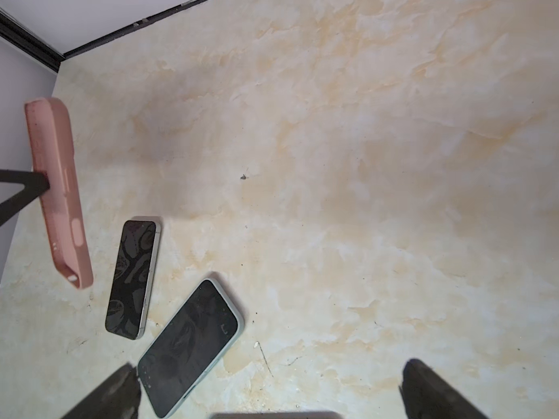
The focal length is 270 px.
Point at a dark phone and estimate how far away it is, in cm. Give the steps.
Pixel: (204, 328)
Opposite edges: (148, 396), (228, 298)
Span in pixels = sqrt((228 - 148)^2 + (396 - 298)^2) = 127 px
Physical span: about 15.0 cm
Depth = focal length * physical span / span in pixels = 270 * 15.0 / 127 = 31.9 cm
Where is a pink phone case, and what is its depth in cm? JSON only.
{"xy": [47, 118], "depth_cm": 22.4}
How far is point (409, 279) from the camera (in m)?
0.238
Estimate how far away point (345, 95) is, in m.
0.302
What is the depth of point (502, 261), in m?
0.214
